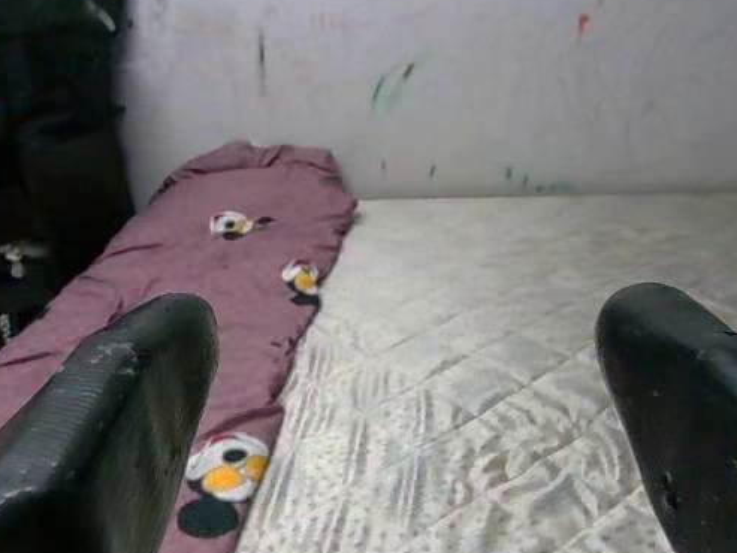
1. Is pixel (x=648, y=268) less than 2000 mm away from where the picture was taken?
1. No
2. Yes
2
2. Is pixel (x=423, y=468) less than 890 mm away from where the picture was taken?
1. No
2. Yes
2
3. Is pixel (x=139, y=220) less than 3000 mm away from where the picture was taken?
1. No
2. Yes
2
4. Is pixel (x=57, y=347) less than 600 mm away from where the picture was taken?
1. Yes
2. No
2
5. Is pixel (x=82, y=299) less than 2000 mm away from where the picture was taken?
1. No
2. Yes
2
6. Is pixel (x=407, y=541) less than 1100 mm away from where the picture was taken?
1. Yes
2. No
1
